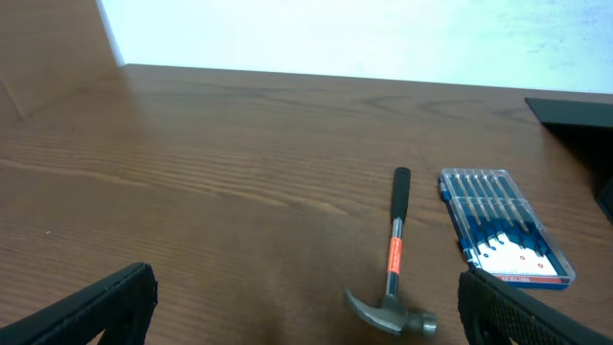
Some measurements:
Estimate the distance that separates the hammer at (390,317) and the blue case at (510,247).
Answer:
5.2 inches
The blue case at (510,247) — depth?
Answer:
10.4 inches
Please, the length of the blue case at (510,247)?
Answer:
5.1 inches
